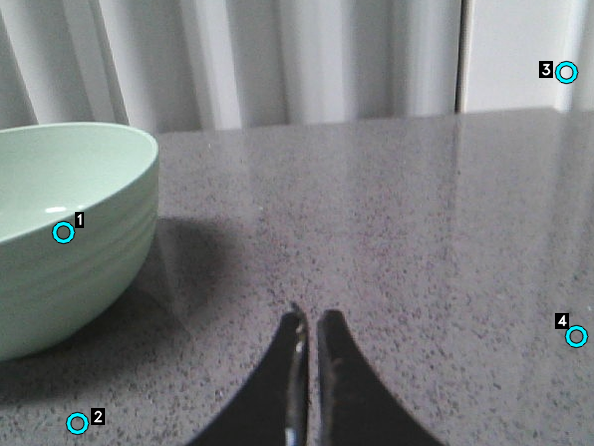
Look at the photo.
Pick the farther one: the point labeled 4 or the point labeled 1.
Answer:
The point labeled 4.
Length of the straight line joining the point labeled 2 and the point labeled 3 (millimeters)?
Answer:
632 mm.
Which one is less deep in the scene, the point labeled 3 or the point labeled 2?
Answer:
The point labeled 2.
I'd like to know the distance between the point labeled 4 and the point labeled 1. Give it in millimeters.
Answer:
265 mm.
